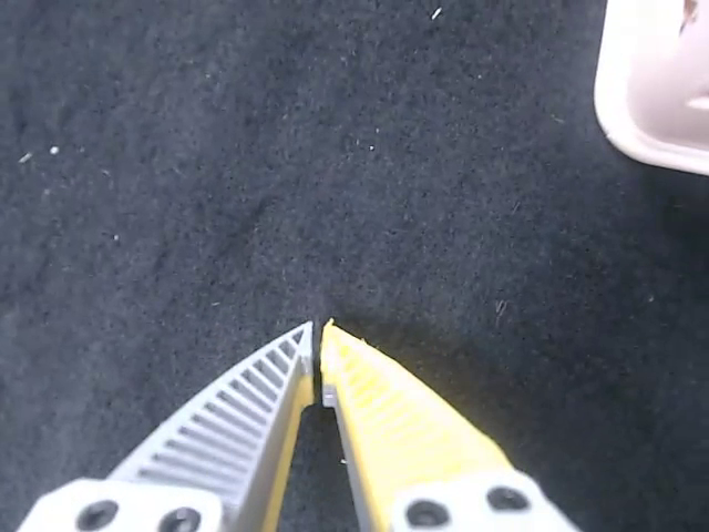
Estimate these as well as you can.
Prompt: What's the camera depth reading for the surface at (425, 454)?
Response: 8.6 centimeters

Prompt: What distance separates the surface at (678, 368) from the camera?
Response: 13.7 centimeters

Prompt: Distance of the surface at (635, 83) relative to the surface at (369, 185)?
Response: 7.2 centimeters

